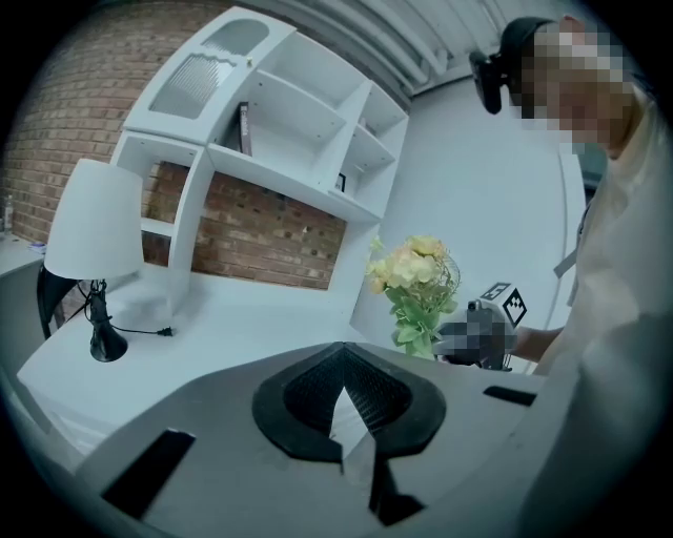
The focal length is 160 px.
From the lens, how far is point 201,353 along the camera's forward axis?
286 millimetres

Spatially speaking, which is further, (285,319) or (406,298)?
(285,319)

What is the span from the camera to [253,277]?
743mm

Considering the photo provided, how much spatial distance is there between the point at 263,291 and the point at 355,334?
1.546 ft

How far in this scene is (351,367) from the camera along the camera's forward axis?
9.2cm

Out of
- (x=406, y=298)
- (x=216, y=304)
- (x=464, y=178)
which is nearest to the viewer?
(x=406, y=298)

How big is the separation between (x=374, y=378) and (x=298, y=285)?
33.59 inches

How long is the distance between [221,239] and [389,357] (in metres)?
0.795

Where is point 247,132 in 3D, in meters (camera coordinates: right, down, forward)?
(-0.301, -0.451, 0.394)

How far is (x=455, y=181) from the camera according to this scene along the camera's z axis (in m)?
0.711

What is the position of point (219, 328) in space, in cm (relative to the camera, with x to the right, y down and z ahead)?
(-36.2, 18.8, 40.3)

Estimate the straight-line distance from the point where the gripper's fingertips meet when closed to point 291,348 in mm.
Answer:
421

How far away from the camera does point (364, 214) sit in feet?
2.165

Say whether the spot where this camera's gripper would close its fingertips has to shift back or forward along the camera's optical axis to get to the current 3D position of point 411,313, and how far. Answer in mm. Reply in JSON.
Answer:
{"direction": "forward", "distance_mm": 107}

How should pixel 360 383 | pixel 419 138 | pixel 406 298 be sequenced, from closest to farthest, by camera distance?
1. pixel 360 383
2. pixel 406 298
3. pixel 419 138

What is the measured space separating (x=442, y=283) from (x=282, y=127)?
85.9 centimetres

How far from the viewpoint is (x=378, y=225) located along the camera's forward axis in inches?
27.90

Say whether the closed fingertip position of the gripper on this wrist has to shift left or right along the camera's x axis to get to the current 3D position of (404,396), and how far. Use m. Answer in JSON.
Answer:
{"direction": "right", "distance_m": 0.019}

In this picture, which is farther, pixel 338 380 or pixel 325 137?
pixel 325 137

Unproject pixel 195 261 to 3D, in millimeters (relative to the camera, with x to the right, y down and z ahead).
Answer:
(-640, -27, 573)

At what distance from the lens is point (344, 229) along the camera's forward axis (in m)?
0.966

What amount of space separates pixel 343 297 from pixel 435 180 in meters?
0.898

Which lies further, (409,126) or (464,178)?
(409,126)

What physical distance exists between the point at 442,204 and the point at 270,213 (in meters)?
0.924

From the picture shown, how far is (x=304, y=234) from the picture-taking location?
32.87 inches

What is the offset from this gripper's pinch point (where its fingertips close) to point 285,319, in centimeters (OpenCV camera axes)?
(-21.9, 16.2, 50.0)

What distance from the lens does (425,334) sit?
0.699 ft
